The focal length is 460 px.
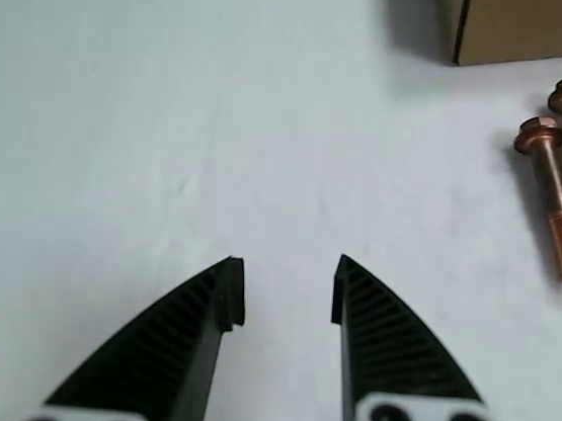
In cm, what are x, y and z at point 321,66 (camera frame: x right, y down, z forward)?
(2.3, -8.3, 26.3)

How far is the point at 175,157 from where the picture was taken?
246mm

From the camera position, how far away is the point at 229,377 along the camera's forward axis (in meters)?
0.181

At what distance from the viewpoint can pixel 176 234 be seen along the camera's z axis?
0.720ft

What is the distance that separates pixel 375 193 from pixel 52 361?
16.2 centimetres

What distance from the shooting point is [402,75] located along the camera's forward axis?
0.248m

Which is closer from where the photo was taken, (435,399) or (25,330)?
(435,399)

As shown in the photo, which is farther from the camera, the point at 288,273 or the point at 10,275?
the point at 10,275

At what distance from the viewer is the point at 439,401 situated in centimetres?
7.9

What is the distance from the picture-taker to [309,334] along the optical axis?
18.5 cm

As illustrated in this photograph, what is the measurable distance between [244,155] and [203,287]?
0.131 m

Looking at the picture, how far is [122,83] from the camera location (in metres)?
0.286

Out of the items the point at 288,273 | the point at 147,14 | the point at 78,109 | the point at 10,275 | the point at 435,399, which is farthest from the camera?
the point at 147,14

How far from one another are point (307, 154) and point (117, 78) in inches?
5.62

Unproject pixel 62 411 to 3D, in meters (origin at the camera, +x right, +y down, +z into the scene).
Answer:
(-0.036, 0.033, 0.074)

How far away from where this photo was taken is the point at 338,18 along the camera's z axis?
0.282 m

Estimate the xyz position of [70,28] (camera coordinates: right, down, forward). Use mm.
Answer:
(-153, -132, 328)

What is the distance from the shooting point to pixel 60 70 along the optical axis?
0.999ft

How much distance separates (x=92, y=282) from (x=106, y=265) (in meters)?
0.010

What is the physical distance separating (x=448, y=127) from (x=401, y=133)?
22 mm

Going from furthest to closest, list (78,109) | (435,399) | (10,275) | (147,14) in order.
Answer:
(147,14)
(78,109)
(10,275)
(435,399)

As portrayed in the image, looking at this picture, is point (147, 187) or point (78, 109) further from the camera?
point (78, 109)

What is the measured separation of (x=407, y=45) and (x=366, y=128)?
64 millimetres
